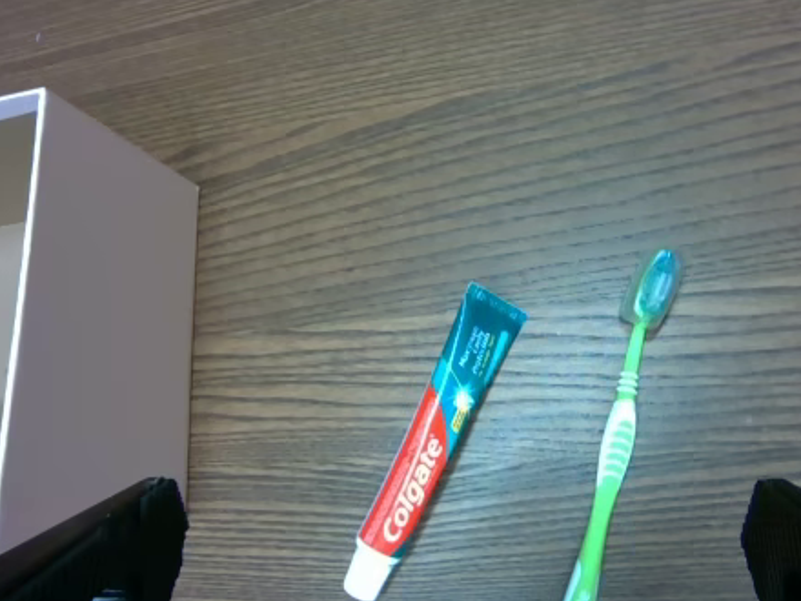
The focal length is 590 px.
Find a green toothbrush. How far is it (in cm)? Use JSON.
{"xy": [648, 299], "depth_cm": 25.3}
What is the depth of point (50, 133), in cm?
24.9
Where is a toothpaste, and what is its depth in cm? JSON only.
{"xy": [486, 325], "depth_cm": 27.2}
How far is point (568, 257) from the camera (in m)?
0.285
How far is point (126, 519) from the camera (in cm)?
8.2
